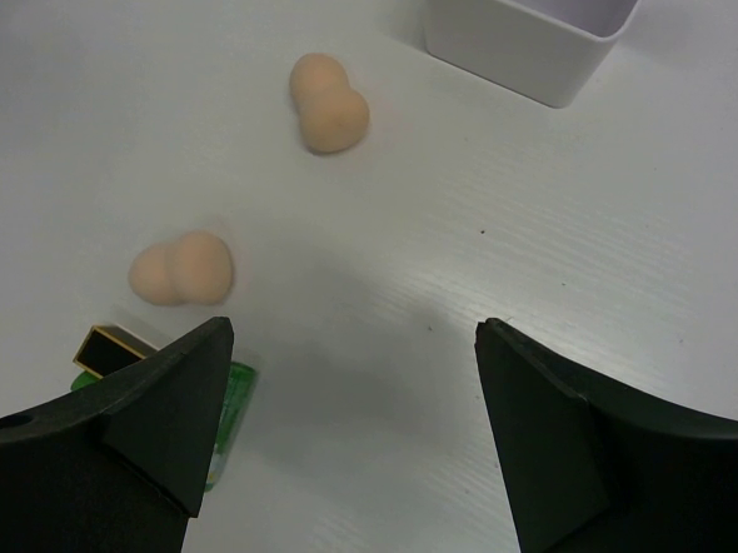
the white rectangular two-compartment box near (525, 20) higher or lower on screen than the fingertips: higher
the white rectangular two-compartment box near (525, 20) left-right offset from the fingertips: right: 7.7 cm
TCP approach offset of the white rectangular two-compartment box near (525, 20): 14.0 cm
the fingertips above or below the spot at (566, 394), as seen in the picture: above
